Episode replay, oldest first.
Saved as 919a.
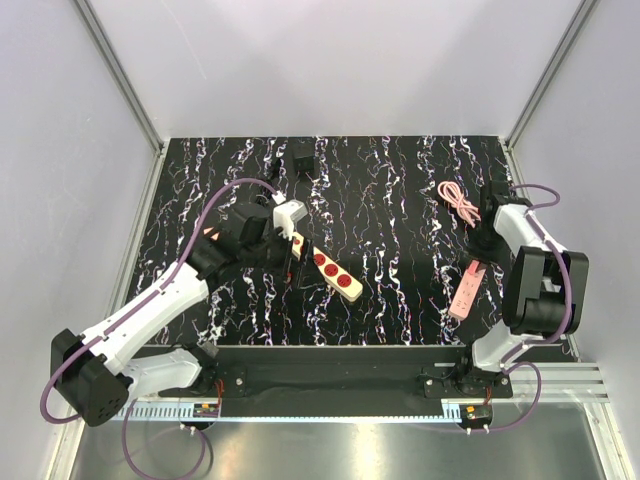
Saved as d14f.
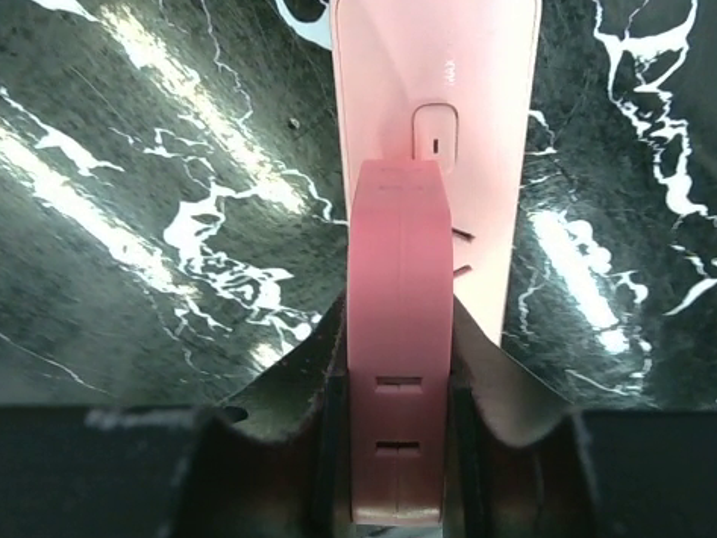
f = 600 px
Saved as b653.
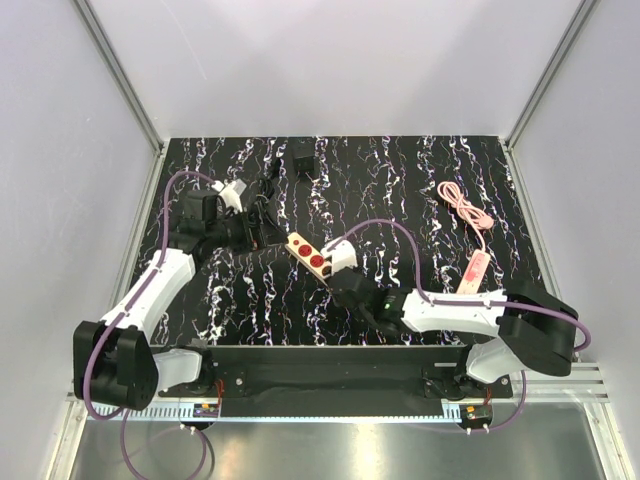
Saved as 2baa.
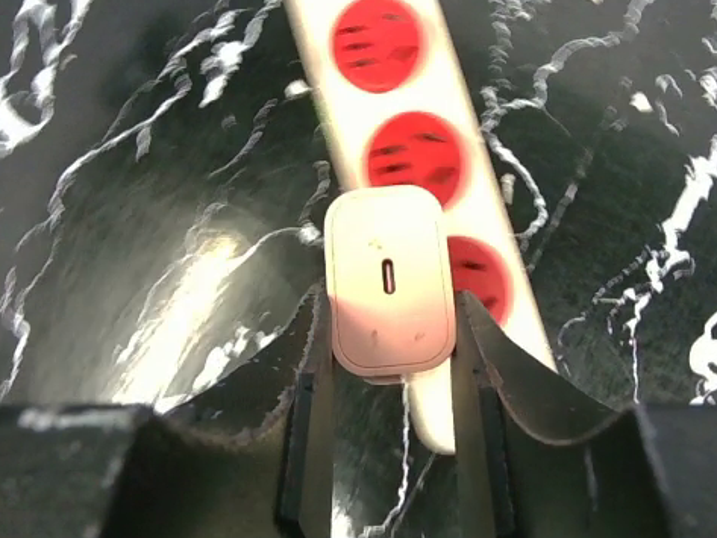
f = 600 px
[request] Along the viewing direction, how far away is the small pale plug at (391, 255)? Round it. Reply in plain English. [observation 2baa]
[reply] About 13 centimeters from the camera.
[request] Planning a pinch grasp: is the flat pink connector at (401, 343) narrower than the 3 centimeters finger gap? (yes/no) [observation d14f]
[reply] yes
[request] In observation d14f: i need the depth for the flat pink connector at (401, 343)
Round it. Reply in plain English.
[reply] About 10 centimeters from the camera.
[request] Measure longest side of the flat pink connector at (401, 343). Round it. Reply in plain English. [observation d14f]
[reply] 7 centimeters.
